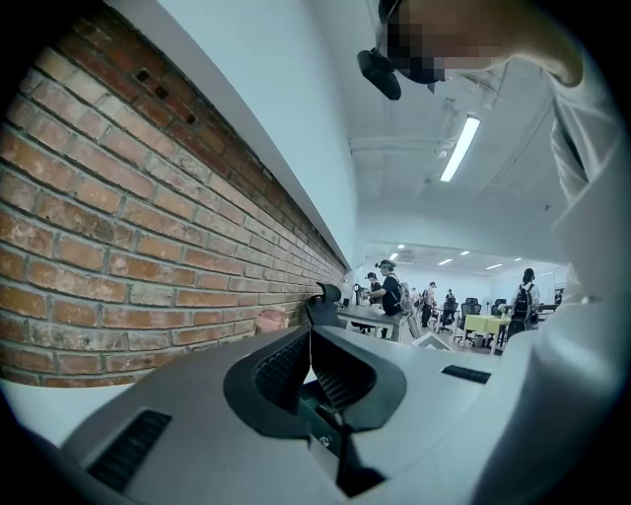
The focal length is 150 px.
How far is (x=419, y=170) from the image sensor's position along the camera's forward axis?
2.037 m

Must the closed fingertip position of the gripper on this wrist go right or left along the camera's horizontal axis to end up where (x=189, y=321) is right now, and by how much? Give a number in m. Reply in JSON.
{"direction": "left", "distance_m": 0.374}

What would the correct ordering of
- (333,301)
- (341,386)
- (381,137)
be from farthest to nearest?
(381,137)
(333,301)
(341,386)

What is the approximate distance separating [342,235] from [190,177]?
4.815ft

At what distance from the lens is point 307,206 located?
0.817m

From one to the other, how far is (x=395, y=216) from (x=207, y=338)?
353.5cm

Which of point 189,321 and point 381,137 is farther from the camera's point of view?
point 381,137

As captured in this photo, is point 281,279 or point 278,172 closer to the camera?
point 278,172

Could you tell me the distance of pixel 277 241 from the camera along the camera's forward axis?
745 millimetres

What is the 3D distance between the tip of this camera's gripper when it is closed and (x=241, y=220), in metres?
0.516

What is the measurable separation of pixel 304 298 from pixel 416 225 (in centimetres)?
299.4

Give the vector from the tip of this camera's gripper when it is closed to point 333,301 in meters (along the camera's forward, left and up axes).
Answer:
(1.051, -0.150, -0.334)

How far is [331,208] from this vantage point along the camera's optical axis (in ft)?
3.676

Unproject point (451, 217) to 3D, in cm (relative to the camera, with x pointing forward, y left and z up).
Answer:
(259.9, -307.1, 80.6)

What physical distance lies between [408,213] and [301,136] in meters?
3.196

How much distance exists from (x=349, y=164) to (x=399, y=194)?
6.505 feet

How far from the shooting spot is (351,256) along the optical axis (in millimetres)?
2673

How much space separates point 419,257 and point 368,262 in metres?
1.838

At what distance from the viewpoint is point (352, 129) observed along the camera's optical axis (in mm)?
1725

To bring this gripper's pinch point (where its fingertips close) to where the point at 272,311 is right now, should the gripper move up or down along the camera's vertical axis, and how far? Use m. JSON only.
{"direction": "down", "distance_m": 0.115}

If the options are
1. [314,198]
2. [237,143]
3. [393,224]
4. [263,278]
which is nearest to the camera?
[237,143]

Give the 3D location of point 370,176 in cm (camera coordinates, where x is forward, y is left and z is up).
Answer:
(253.6, -106.0, 146.5)

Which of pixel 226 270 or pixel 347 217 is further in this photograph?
pixel 347 217

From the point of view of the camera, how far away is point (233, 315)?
0.503m

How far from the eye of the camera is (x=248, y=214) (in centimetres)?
54.4

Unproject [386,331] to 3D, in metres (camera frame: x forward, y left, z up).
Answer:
(1.419, -0.793, -0.858)

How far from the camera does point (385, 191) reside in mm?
3085
